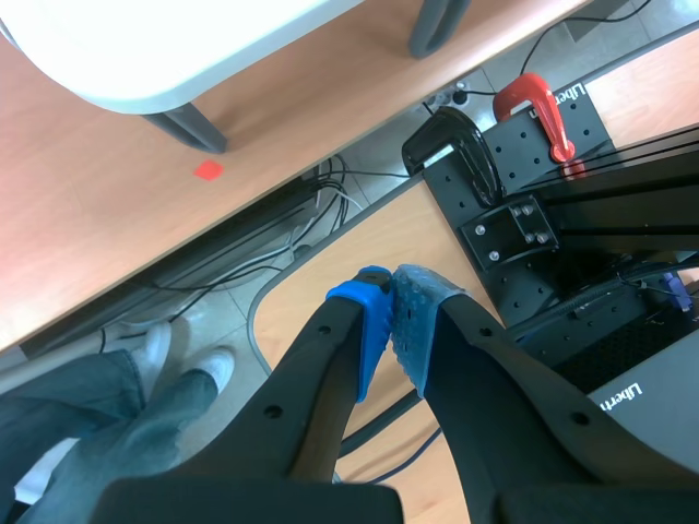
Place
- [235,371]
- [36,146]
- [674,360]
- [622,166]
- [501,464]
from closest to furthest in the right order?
[501,464] → [622,166] → [674,360] → [36,146] → [235,371]

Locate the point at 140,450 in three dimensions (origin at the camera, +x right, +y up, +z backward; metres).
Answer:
(-0.377, -0.318, -0.754)

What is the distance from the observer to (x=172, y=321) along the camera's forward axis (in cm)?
118.6

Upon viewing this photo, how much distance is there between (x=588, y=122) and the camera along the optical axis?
17.34 inches

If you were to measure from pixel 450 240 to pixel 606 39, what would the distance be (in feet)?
3.840

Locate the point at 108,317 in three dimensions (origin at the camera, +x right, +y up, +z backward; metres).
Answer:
(-0.376, -0.071, -0.656)

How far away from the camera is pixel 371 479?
0.468 metres

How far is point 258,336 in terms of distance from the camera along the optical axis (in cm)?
44.2

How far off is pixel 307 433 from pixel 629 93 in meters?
0.532

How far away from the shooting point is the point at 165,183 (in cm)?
44.2

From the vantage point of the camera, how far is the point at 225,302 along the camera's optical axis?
1.192 meters

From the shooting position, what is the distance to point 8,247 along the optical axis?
0.440 m

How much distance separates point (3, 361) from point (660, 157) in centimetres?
92.1

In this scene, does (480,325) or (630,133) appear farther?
(630,133)

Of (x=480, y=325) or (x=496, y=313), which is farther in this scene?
(x=496, y=313)

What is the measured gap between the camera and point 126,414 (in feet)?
3.407

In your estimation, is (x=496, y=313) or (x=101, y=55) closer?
(x=101, y=55)

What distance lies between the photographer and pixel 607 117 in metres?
0.449

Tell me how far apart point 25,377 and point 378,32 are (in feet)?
2.774

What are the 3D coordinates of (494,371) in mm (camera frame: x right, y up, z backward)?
(27, -19, -81)

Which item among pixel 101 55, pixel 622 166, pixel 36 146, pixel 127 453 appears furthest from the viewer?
pixel 127 453

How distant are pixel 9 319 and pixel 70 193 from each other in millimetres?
149

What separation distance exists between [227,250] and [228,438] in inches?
24.18
